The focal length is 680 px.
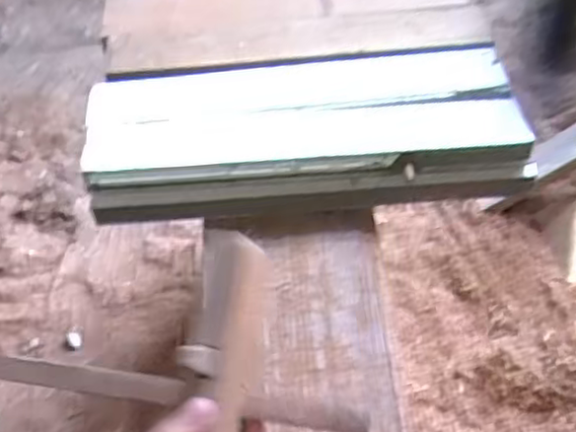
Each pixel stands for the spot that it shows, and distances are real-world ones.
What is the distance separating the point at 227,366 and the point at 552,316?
0.98 m

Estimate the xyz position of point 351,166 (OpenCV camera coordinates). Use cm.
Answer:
(7.1, -5.5, 76.2)

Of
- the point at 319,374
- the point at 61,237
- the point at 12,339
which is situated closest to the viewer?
the point at 319,374

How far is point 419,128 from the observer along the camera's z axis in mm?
794

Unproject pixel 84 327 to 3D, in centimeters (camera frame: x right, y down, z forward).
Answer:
(-45.0, 24.7, 150.8)

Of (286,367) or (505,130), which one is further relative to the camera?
(505,130)

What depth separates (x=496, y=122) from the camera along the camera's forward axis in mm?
793

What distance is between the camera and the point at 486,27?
2.05 m

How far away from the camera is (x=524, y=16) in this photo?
213.1 centimetres

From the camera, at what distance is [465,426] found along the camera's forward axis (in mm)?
1202

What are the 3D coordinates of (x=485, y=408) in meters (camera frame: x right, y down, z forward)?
(0.348, 0.339, 1.208)

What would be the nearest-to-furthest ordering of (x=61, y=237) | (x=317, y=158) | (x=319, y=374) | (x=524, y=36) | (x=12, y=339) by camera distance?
(x=319, y=374) → (x=317, y=158) → (x=12, y=339) → (x=61, y=237) → (x=524, y=36)

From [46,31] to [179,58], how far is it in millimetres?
1569

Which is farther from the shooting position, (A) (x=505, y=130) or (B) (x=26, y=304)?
(B) (x=26, y=304)

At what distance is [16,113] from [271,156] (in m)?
1.41

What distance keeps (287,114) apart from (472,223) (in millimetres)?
781

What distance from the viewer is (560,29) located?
188.4 cm

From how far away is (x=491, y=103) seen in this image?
0.83 metres

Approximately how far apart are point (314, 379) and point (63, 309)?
100.9 cm

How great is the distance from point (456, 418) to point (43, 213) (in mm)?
1080

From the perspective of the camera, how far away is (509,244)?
1418mm

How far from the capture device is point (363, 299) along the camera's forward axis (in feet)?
2.38

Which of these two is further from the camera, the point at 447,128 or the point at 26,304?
the point at 26,304
